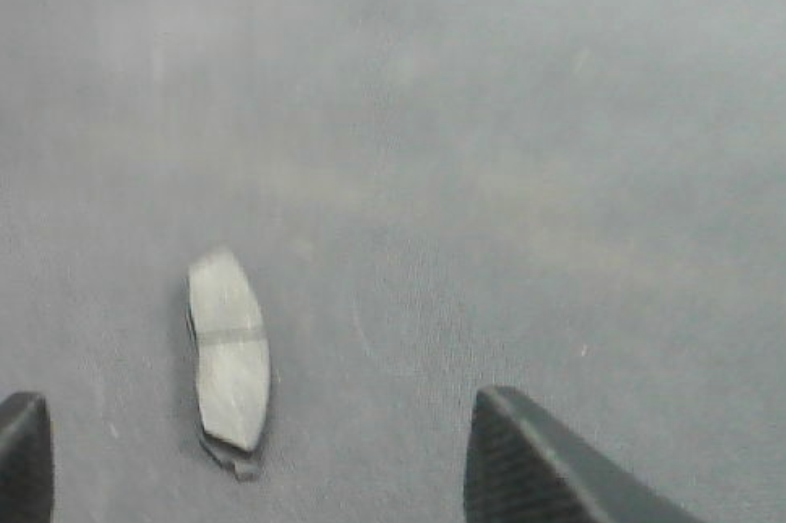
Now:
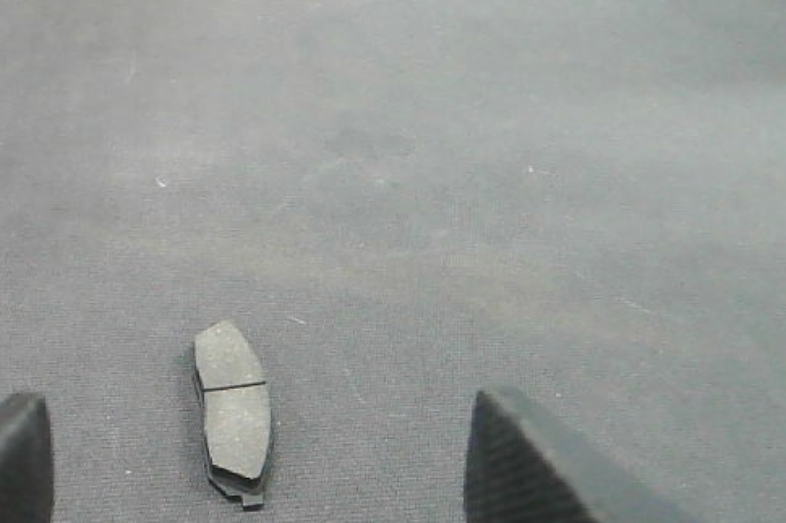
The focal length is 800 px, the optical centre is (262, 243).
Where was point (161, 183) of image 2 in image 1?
[156, 61]
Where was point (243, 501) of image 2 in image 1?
[237, 469]
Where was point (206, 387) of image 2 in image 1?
[200, 332]
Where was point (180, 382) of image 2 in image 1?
[172, 320]
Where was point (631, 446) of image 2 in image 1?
[656, 413]
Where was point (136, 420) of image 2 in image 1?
[124, 367]
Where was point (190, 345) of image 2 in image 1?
[184, 278]
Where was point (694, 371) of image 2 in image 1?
[734, 325]
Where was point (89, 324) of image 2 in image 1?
[73, 246]
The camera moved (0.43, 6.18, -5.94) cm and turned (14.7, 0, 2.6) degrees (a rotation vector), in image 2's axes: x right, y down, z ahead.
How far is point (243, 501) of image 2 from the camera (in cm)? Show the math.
Match in image 1: (237, 469)
Lens distortion: small
Corrected for the turn = (237, 469) rotated by (-14.7, 0, -2.6) degrees = (251, 715)
Parallax in y = 715 - 501 = 214 px
Pixels from centre = 715 - 243 = 472 px
Depth = (focal length * move down - pixels from centre * move ahead) / parallax = (800 * 6.18 - 472 * (-5.94)) / 214 = (4944 - (-2803.68)) / 214 = 7747.68 / 214 = 36.2 cm
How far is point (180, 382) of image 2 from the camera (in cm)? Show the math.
Match in image 1: (172, 320)
Lens distortion: small
Corrected for the turn = (172, 320) rotated by (-14.7, 0, -2.6) degrees = (175, 542)
Parallax in y = 542 - 382 = 160 px
Pixels from centre = 542 - 243 = 299 px
Depth = (focal length * move down - pixels from centre * move ahead) / parallax = (800 * 6.18 - 299 * (-5.94)) / 160 = (4944 - (-1776.06)) / 160 = 6720.06 / 160 = 42.0 cm
